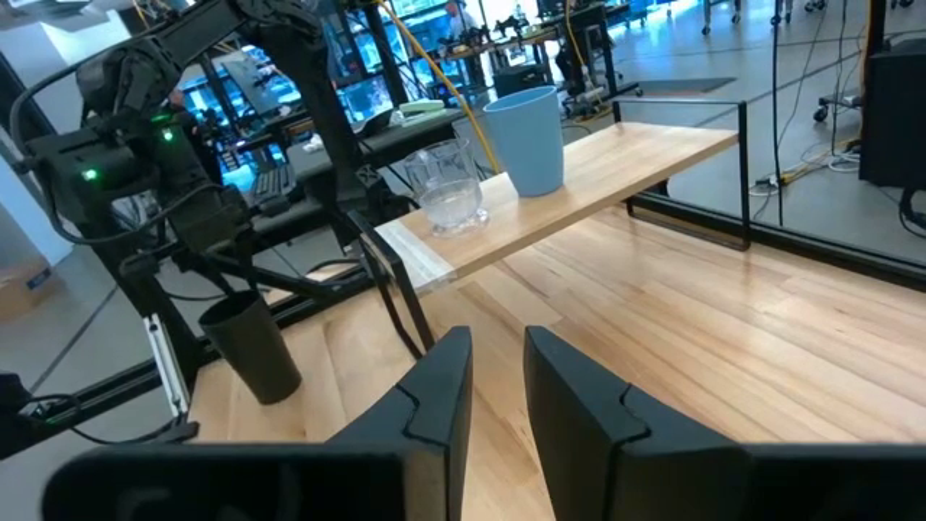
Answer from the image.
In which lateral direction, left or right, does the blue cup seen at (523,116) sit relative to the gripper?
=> right
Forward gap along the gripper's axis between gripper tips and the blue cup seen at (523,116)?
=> 40.1 cm
